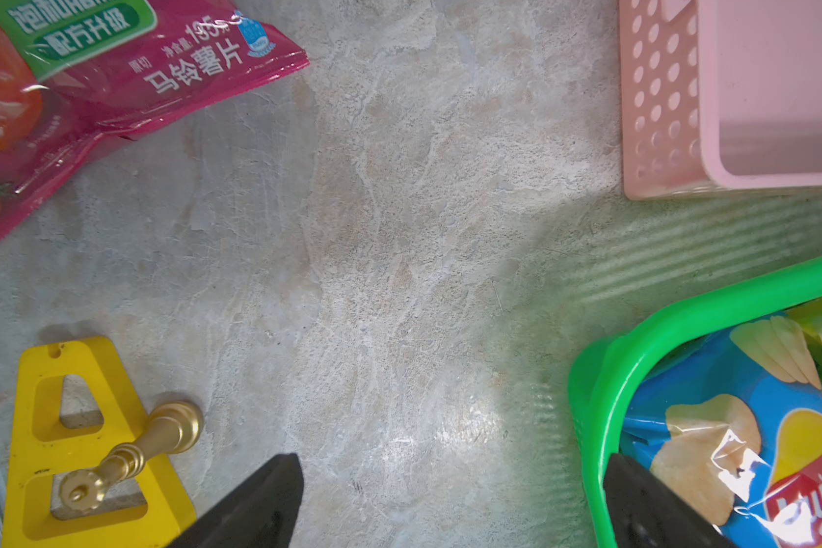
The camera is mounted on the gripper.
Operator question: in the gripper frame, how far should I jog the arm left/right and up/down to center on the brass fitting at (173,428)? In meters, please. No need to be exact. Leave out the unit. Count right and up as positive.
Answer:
-0.17, -0.07
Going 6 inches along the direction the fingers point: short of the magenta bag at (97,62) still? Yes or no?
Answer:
no
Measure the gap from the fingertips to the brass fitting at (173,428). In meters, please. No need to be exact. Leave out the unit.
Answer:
0.20
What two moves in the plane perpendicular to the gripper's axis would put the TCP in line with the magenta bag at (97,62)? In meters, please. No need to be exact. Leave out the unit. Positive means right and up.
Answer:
-0.16, 0.10
